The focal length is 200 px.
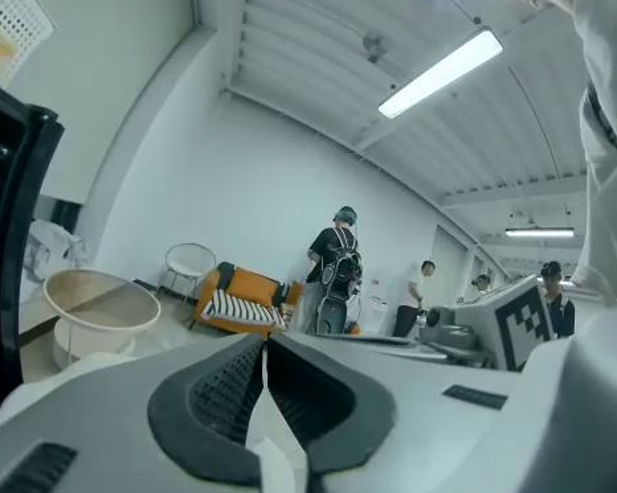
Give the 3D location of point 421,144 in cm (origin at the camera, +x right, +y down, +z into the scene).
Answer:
(152.2, -128.0, 236.2)

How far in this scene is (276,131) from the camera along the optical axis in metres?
2.335

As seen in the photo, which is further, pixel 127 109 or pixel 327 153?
pixel 327 153

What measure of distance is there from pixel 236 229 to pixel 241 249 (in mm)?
244

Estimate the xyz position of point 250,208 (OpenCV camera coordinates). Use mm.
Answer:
(-671, -455, 2264)

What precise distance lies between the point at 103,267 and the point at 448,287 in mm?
5237

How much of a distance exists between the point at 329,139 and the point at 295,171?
0.726 m

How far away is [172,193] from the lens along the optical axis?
6.165 feet

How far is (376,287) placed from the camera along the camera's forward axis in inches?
111.80

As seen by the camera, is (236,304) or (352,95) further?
(352,95)

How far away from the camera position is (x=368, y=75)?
5.340 feet

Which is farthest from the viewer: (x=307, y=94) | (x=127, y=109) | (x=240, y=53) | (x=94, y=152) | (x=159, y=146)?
(x=307, y=94)

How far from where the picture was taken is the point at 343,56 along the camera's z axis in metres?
1.472

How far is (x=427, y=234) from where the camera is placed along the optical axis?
340.8 centimetres

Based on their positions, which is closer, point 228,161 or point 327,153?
point 228,161

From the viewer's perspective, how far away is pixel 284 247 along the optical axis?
2440 mm

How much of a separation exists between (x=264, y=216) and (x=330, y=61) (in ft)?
6.033

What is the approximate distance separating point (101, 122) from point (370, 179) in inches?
121.67

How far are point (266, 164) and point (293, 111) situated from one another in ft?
2.680

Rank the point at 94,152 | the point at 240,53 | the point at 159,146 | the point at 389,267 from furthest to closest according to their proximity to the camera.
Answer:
the point at 389,267
the point at 240,53
the point at 159,146
the point at 94,152

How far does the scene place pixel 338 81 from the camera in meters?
1.804

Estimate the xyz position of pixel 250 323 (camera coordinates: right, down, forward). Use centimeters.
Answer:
(-48.9, 69.1, 167.6)

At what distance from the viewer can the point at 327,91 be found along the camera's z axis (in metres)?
1.991
